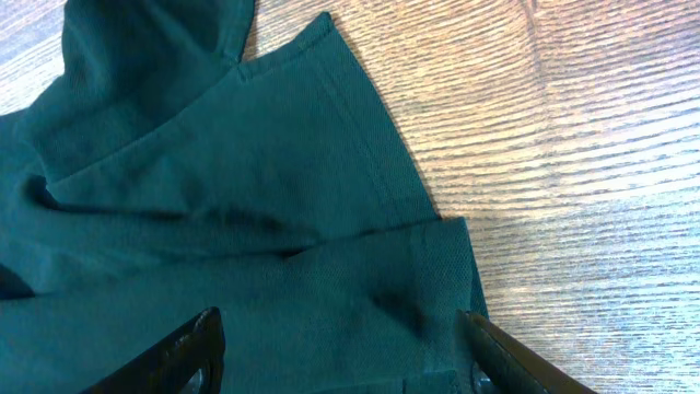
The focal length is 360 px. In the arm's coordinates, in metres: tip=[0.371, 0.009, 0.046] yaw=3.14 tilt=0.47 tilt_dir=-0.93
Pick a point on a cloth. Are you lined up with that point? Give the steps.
Cloth: at (212, 187)
Spot straight below the gripper: (385, 273)
Gap right in the picture: about -0.085 m
Gap up in the picture: about 0.034 m
Picture right, in the arm's axes = (cos(yaw), sin(yaw)) = (cos(3.14), sin(3.14)) = (-1.000, 0.002)
Picture up, in the arm's axes = (-sin(yaw), cos(yaw)) = (-0.002, -1.000)
Move = gap right * picture right + gap up * picture up = -0.085 * (-1.000, 0.002) + 0.034 * (-0.002, -1.000) = (0.085, -0.034) m
New position = tip + move = (0.371, 0.009) + (0.085, -0.034) = (0.456, -0.025) m
Length of the move = sqrt(0.085^2 + (-0.034)^2) = 0.092 m
Lined up (within 0.02 m)? 0.092 >= 0.02, so no
